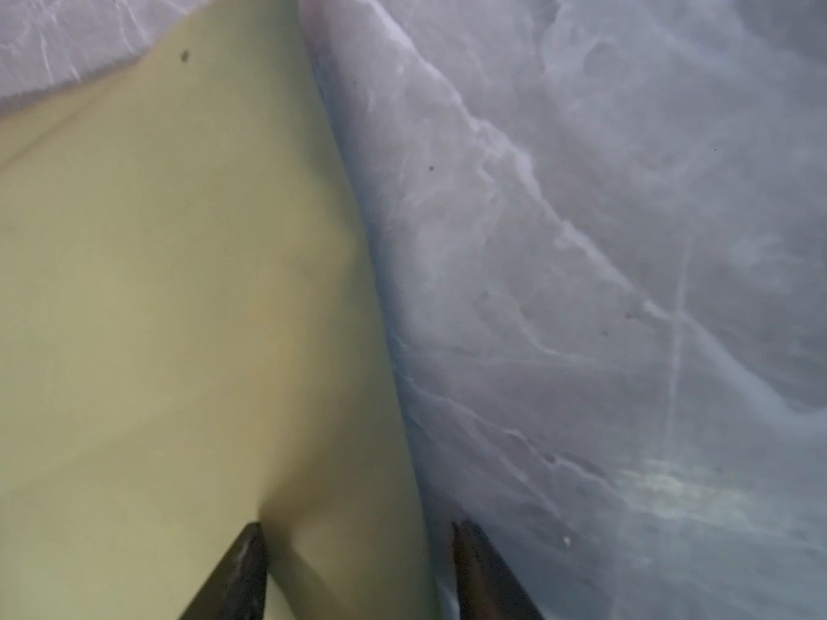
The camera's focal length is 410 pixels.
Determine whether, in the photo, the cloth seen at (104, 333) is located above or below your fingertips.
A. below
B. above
B
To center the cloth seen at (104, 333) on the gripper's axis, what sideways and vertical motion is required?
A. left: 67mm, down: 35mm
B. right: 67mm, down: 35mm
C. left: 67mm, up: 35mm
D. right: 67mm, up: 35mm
C
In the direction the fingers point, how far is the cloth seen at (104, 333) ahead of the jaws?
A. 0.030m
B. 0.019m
A
